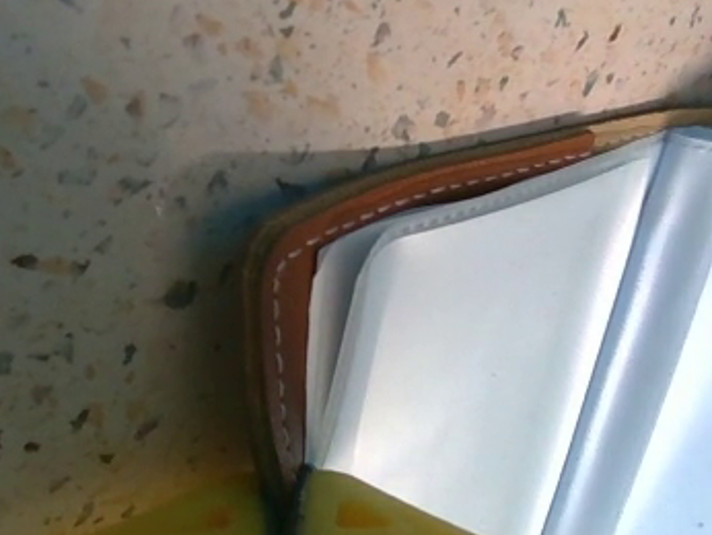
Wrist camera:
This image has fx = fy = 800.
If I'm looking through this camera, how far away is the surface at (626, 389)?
roughly 133 millimetres
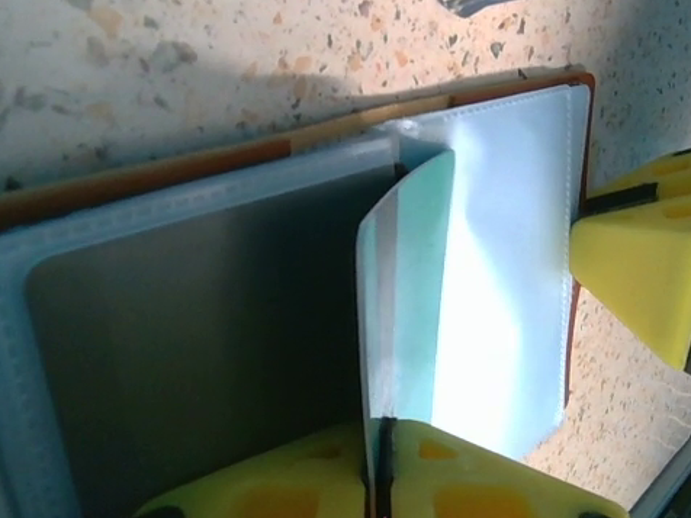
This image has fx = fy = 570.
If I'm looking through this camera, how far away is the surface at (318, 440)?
roughly 81 millimetres
